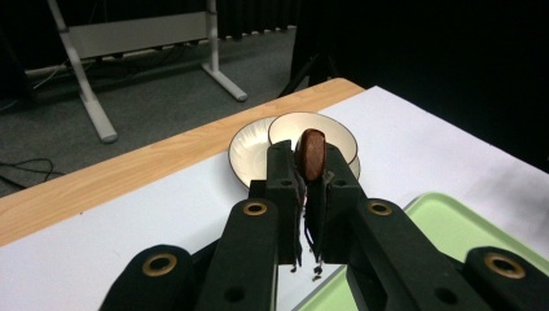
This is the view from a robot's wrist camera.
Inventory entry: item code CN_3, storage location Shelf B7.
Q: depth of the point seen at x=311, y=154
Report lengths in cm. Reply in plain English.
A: Estimated at 9 centimeters.
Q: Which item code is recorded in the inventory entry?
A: The item code recorded in the entry is CN_3.
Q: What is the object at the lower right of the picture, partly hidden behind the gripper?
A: A light green tray
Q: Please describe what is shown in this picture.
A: A black gripper with a brown object at its tips extends over a white-covered table holding cream-coloured dishes with dark rims and a green tray, with a grey floor and a metal-legged stand in the background.
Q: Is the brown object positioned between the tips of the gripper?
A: Yes, the brown object is positioned between the tips of the gripper.
